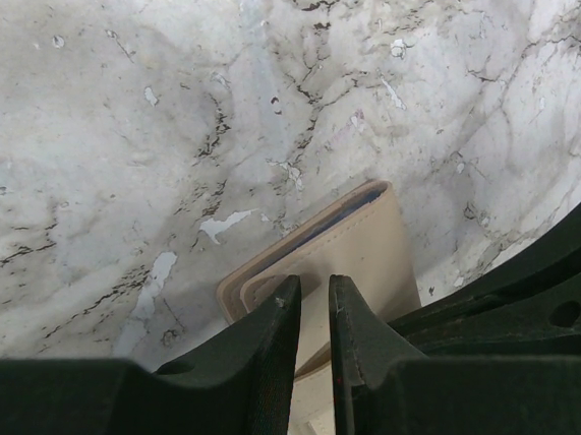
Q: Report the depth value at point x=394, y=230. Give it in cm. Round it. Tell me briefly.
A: Point x=394, y=230 sits 17 cm from the camera.
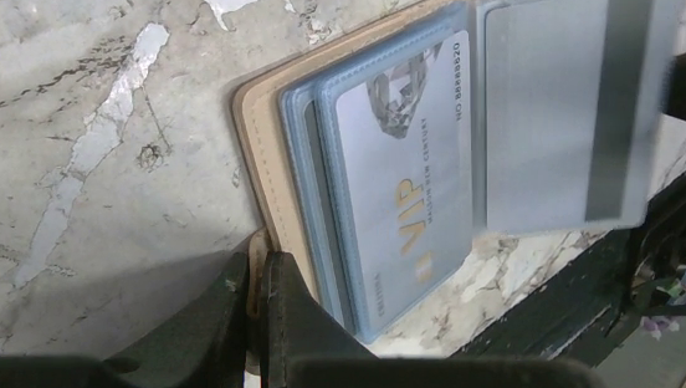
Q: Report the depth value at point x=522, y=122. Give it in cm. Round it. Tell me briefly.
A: Point x=522, y=122 sits 19 cm from the camera.
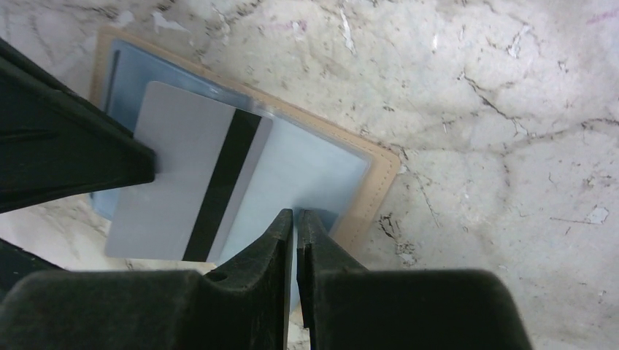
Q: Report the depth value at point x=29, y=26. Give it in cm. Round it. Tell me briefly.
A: Point x=29, y=26 sits 17 cm from the camera.
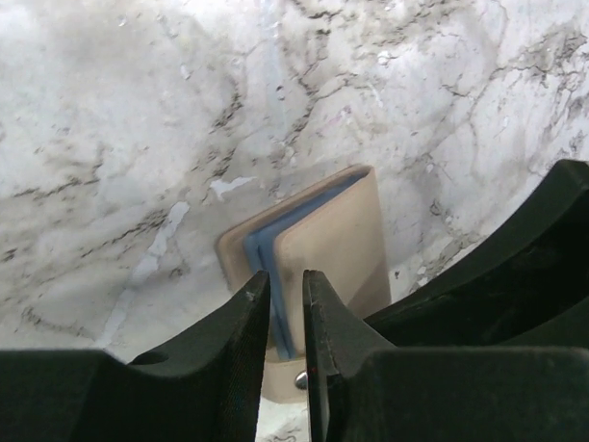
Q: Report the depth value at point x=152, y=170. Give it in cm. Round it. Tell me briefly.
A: Point x=152, y=170 sits 15 cm from the camera.
